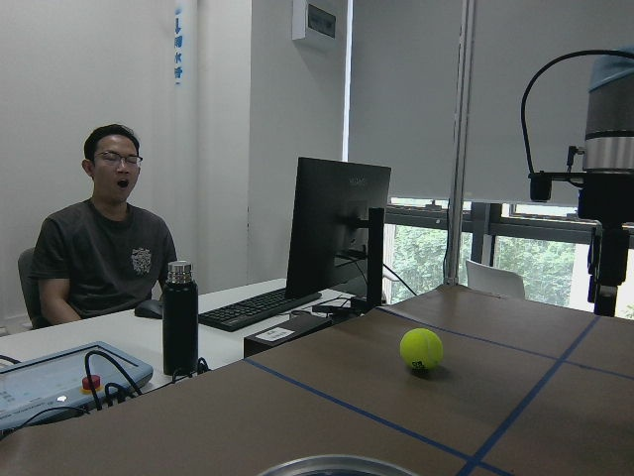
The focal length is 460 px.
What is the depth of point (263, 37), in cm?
241.5
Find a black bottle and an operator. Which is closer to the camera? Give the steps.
Black bottle: pixel (178, 316), depth: about 91.8 cm
Operator: pixel (99, 249), depth: about 156.8 cm
Depths: 91.8 < 156.8
Closer to the camera: black bottle
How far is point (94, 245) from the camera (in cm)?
155.3
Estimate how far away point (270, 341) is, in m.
0.96
